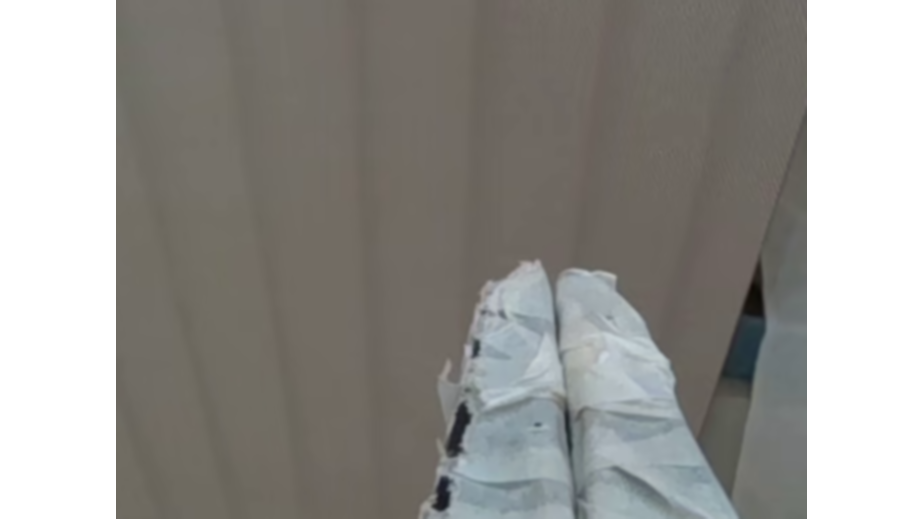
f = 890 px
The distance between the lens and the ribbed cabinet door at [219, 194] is 366 mm.
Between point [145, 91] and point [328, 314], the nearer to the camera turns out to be point [145, 91].
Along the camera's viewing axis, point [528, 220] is 361 mm out.
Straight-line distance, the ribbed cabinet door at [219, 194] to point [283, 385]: 110 mm.
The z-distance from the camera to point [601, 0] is 305 mm.
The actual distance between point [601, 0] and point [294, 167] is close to 133 mm.
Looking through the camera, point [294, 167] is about 355 mm away.
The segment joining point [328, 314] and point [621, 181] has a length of 144 mm.
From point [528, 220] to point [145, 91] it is 153 mm.
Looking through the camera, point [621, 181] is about 347 mm away.
